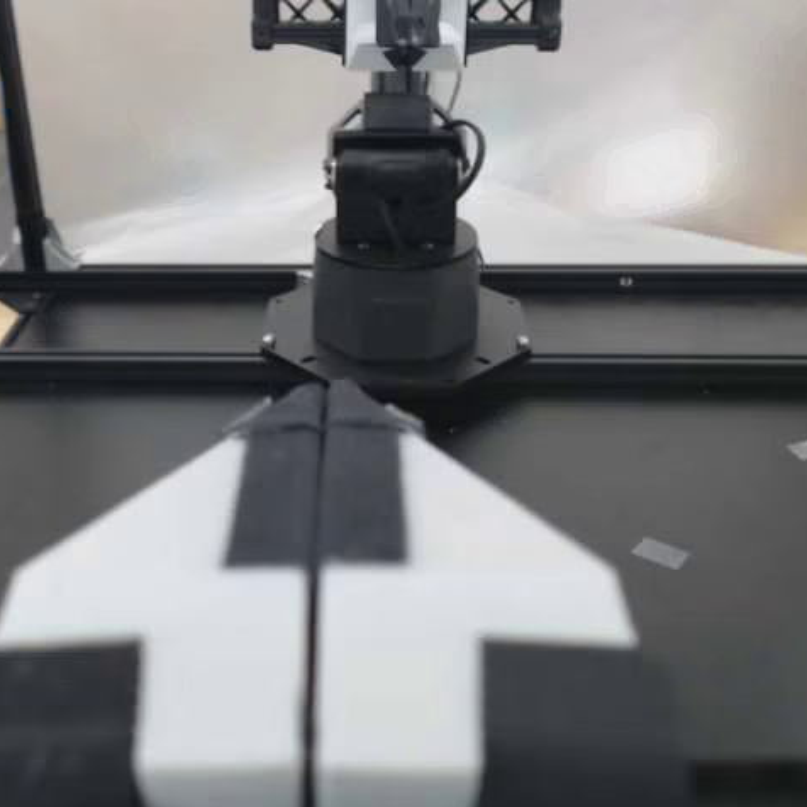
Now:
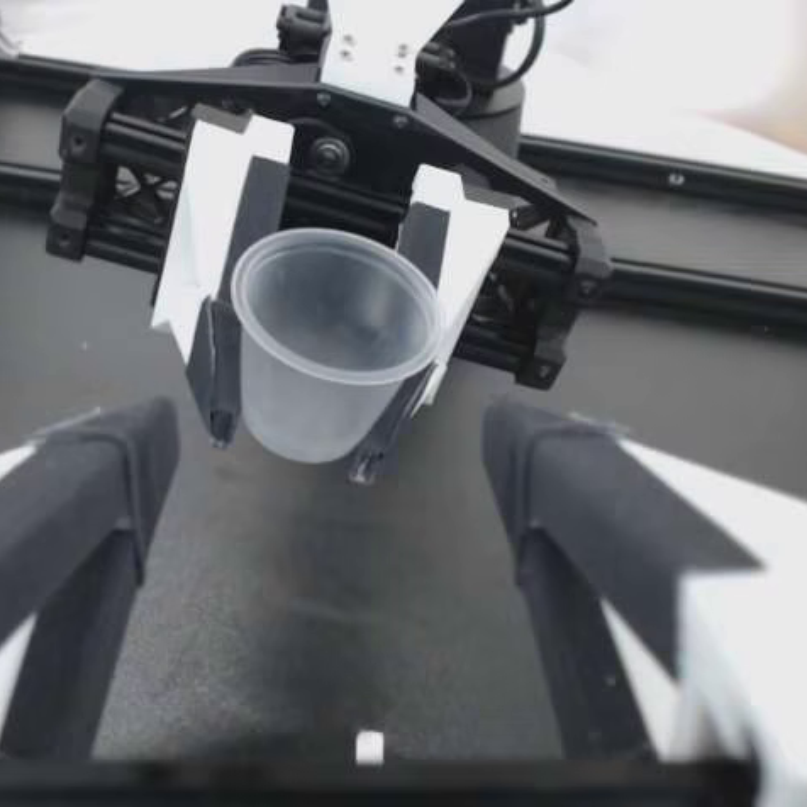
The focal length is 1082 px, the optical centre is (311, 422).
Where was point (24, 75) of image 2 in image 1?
[86, 281]
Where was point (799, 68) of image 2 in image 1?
[718, 175]
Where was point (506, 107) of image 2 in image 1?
[465, 251]
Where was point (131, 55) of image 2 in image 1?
[168, 251]
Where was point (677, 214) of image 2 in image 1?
[630, 310]
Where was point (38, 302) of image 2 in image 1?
[123, 456]
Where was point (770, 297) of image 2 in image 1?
[705, 367]
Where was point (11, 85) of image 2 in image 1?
[76, 290]
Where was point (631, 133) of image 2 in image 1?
[588, 248]
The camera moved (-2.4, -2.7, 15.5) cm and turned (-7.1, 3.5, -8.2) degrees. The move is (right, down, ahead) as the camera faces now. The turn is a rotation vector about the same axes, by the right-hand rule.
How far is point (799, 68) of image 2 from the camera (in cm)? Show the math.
Same point in image 1: (718, 175)
Lens distortion: small
Without the rotation = (718, 175) rotated by (7.1, -3.5, 8.2) degrees = (697, 94)
Parallax in x = 697 - 799 = -102 px
Pixels from centre = 697 - 311 = 386 px
Depth = (focal length * move right - pixels from centre * move ahead) / parallax = (1082 * (-2.4) - 386 * 15.5) / (-102) = (-2596.8 - 5983) / (-102) = -8579.8 / (-102) = 84.1 cm
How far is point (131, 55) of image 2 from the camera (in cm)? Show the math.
Same point in image 1: (168, 251)
Lens distortion: small
Without the rotation = (168, 251) rotated by (7.1, -3.5, 8.2) degrees = (132, 84)
Parallax in y = 84 - 55 = 29 px
Pixels from centre = 84 - 422 = -338 px
Depth = (focal length * move down - pixels from centre * move ahead) / parallax = (1082 * (-2.7) - (-338) * 15.5) / 29 = (-2921.4 - (-5239)) / 29 = 2317.6 / 29 = 79.9 cm
